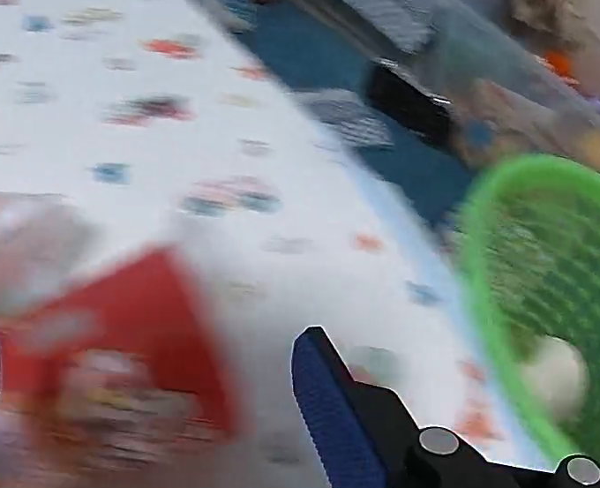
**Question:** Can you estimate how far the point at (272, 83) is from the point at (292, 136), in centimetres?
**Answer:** ~6.1 centimetres

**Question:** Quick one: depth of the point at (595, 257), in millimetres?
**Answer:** Close to 449 millimetres.

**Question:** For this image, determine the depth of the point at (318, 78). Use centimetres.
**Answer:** I'd say 98.0 centimetres.

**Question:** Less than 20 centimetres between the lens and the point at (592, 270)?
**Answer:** No.

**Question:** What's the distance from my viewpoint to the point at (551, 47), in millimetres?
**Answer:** 909 millimetres.

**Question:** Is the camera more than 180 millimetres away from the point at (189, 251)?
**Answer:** Yes.

